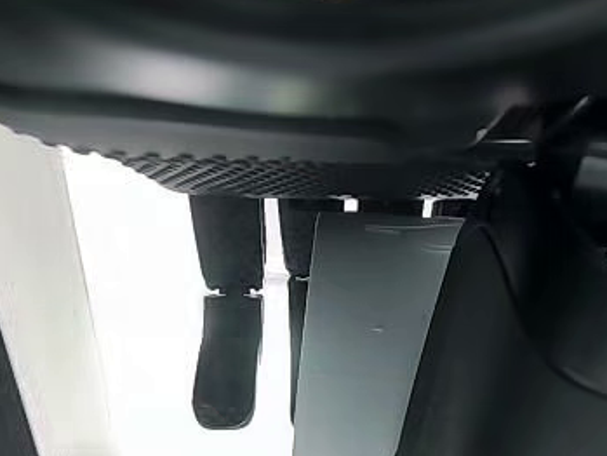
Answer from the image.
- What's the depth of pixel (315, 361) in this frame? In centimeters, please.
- 9.4 centimeters
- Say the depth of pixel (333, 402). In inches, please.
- 3.6 inches
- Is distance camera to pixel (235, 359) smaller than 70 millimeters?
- No
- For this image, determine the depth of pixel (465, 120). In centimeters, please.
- 5.6 centimeters
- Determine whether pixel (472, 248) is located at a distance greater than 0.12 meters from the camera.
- No
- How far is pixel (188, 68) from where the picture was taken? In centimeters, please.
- 5.4 centimeters
